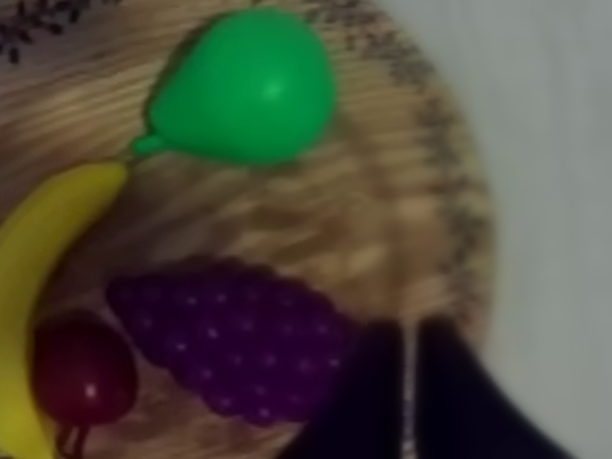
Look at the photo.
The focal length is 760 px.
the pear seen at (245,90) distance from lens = 0.331 m
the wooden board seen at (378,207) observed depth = 0.407 m
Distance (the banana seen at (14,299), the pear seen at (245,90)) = 0.142 m
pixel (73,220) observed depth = 0.341 m
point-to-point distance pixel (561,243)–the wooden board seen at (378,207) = 0.121 m
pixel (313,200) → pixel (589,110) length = 0.183 m
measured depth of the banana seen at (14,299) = 0.329 m
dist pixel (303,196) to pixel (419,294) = 0.084 m
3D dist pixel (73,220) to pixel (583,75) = 0.308 m
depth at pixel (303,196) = 0.398 m
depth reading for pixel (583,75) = 0.437 m
